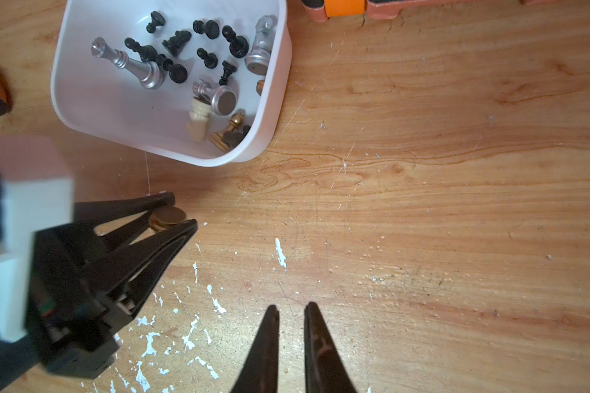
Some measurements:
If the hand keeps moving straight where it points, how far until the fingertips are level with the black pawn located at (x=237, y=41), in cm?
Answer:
22.1
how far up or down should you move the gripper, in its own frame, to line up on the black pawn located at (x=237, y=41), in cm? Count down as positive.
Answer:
-9.9
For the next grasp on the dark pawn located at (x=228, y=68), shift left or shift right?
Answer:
left
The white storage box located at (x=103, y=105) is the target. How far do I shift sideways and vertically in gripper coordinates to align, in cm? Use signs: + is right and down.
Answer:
[-23.4, -3.6]
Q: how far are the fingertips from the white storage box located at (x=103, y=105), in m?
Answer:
0.334
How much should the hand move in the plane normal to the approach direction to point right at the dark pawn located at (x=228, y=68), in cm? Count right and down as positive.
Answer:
[-7.0, -7.5]
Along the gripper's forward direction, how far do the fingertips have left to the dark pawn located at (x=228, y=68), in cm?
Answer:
21.2
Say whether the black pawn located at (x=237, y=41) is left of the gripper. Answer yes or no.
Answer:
Yes
